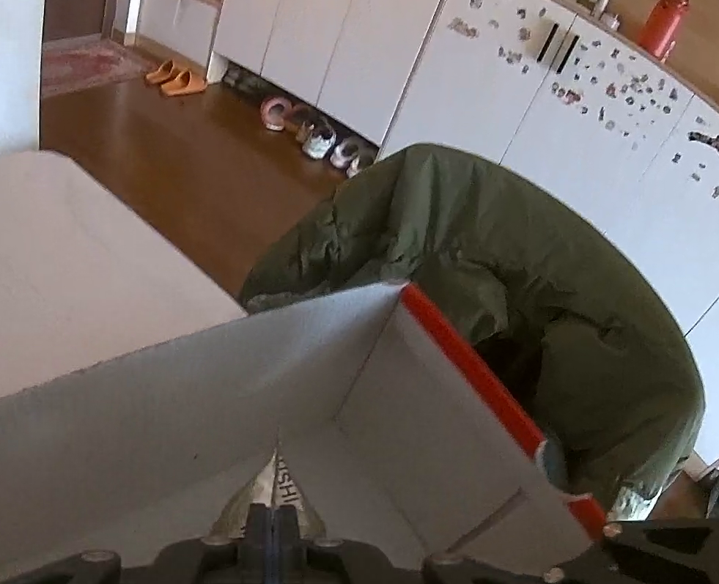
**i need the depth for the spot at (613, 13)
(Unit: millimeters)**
Estimated at 1544 mm.

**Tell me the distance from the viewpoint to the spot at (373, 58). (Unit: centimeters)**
That's 183.8 cm.

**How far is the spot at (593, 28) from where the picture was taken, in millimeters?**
It's roughly 1375 mm from the lens.

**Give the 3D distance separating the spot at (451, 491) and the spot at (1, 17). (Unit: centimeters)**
They're about 114.5 cm apart.

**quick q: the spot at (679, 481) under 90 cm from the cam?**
No.

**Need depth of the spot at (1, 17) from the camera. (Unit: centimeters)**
It's about 82.3 cm away.

